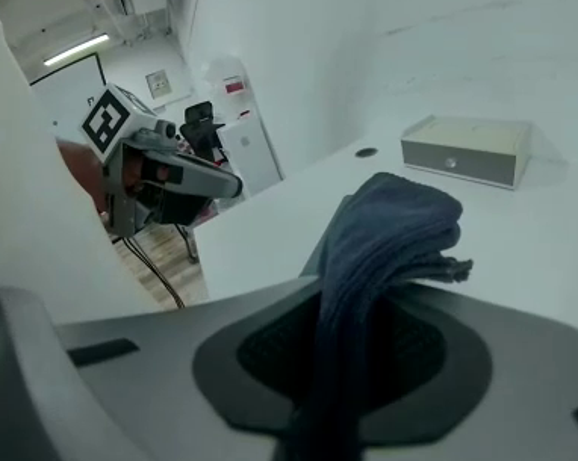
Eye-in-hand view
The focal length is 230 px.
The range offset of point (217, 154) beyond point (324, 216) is 179.6 centimeters.
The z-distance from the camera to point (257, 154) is 157.3 centimeters.
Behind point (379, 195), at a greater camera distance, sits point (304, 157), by 108.7 centimeters.
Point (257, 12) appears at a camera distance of 80.0 centimeters.
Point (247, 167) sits 158.8 centimeters from the camera.
